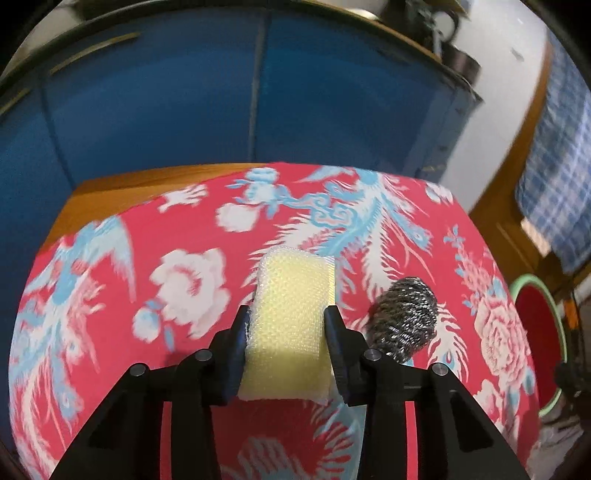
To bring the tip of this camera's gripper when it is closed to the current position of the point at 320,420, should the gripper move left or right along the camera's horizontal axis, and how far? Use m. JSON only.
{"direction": "right", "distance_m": 0.018}

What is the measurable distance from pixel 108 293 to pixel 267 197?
0.17 m

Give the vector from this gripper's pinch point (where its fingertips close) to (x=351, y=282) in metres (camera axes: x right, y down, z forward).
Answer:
(0.047, -0.012, 0.041)

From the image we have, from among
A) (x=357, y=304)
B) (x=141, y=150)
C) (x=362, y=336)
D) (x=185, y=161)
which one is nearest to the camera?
(x=362, y=336)

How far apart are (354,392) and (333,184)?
8.71 inches

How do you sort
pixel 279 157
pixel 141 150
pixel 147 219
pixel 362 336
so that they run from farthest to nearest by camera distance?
pixel 279 157
pixel 141 150
pixel 147 219
pixel 362 336

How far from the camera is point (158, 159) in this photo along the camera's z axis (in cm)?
34.6

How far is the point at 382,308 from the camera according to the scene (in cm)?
13.6

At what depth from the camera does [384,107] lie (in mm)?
526

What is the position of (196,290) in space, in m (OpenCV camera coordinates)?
(-0.067, 0.027, 0.152)

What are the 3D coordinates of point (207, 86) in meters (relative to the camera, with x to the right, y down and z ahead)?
(-0.141, -0.282, 0.294)

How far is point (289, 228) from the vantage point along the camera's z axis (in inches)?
7.74

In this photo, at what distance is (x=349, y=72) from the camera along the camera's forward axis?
0.39m

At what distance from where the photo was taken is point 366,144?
2.040ft

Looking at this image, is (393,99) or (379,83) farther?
(393,99)

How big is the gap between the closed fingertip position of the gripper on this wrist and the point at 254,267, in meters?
0.05

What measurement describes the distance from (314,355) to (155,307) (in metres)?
0.11

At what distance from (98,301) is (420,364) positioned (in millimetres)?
253

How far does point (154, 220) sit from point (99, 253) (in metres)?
0.06

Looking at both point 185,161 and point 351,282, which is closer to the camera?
point 351,282

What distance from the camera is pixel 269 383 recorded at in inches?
3.71

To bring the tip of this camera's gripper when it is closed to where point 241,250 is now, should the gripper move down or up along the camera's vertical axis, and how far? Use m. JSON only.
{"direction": "up", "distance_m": 0.037}

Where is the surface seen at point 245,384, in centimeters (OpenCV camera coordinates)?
(-2.1, 6.1, 9.1)

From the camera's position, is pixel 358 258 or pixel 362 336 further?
pixel 358 258

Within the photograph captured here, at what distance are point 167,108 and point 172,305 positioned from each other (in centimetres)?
33.6

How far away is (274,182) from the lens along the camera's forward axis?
0.23 m

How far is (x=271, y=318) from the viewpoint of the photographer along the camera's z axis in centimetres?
10.5
